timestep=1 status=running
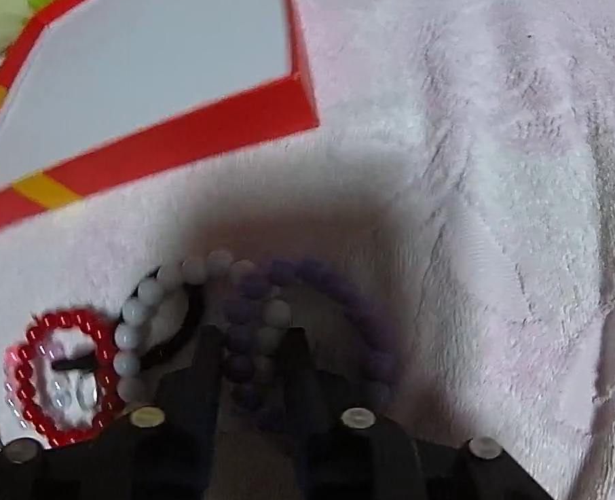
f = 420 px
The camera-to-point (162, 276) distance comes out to 0.143 meters.
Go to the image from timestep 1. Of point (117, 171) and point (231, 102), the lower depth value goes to point (231, 102).
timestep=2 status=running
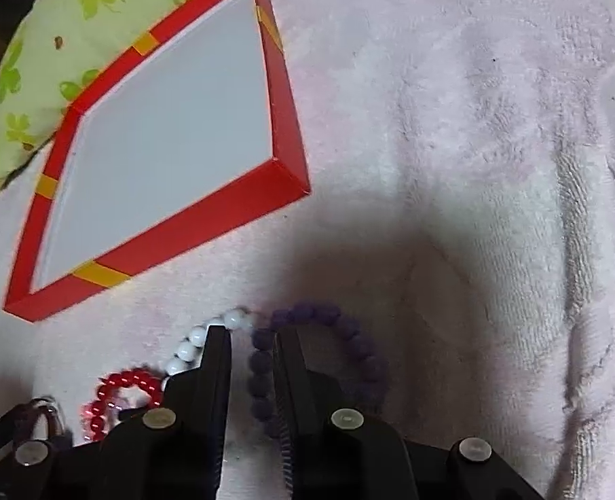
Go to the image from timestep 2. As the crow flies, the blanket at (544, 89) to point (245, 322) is 0.172 meters.
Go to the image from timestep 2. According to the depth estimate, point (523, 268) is 0.133 meters from the camera.
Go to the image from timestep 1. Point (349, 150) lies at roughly 0.157 meters from the camera.
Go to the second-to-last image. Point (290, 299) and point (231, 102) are 0.075 meters apart.
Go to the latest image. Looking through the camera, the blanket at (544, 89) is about 0.157 meters away.
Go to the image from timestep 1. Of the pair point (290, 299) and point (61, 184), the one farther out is point (61, 184).
